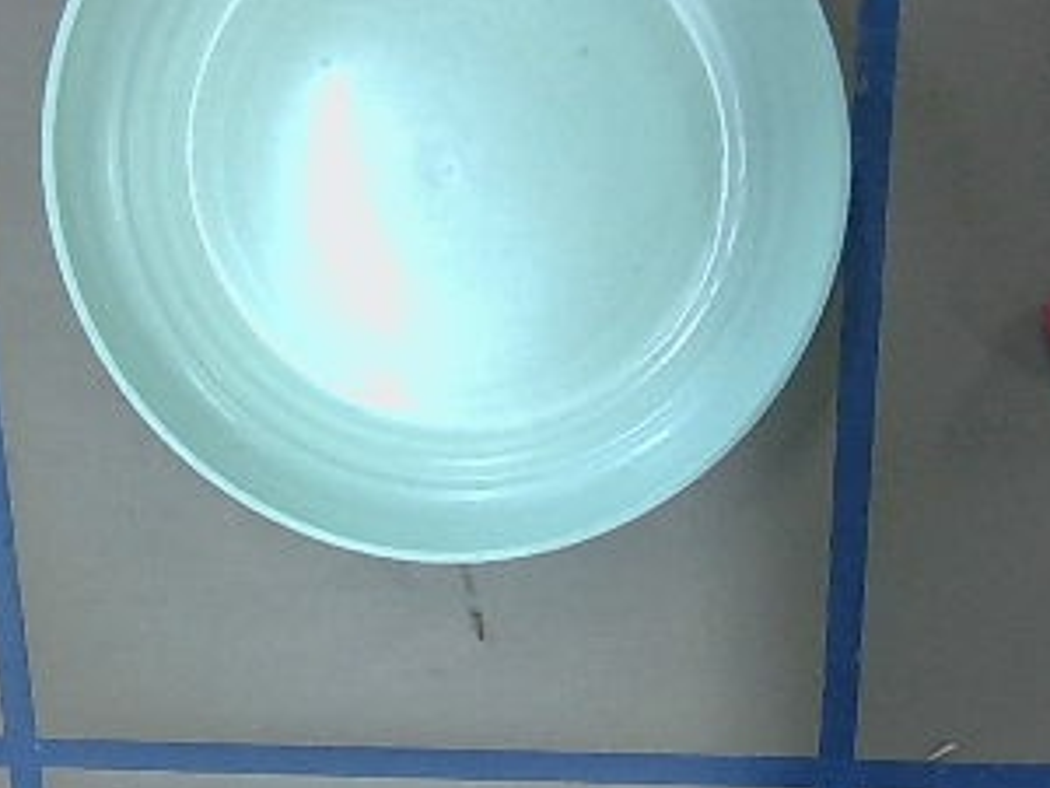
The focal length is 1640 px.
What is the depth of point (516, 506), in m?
0.430
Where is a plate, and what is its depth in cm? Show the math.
Location: (449, 113)
Endpoints: (43, 154), (848, 154)
Size in the image = 848 - 43 = 805 px
True size ≈ 19.7 cm
Depth = focal length × true size / size in the image = 1640 × 19.7 / 805 = 40.1 cm
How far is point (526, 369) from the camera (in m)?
0.430
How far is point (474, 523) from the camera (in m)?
0.431
